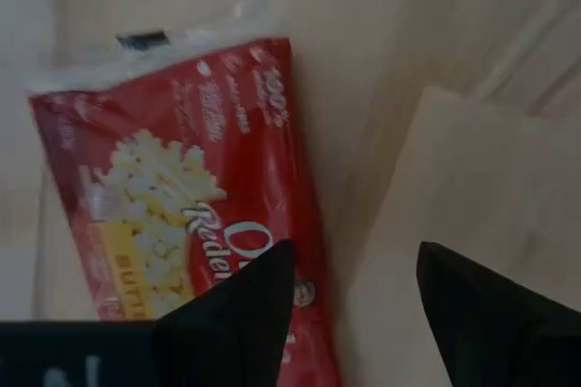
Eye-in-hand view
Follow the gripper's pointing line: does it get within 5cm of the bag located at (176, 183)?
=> no
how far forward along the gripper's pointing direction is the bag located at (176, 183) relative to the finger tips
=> 1.4cm
